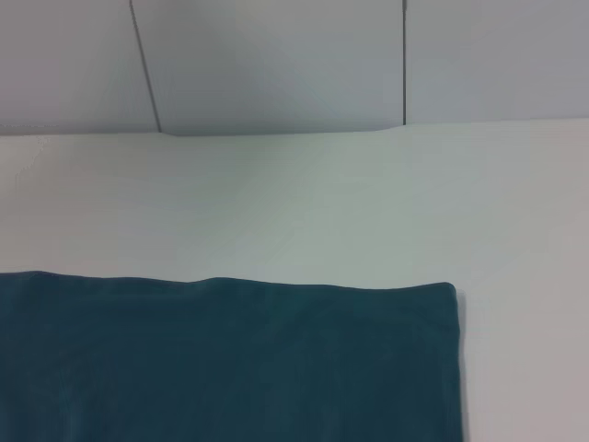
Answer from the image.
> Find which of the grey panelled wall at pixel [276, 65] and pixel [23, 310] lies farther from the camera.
grey panelled wall at pixel [276, 65]
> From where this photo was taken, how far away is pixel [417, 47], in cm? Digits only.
77.5
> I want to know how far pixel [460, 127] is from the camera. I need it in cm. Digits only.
81.0
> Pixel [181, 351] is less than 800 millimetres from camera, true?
Yes.
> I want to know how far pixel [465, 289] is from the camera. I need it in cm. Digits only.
46.0
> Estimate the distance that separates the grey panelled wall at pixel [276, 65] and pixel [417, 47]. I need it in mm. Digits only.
204
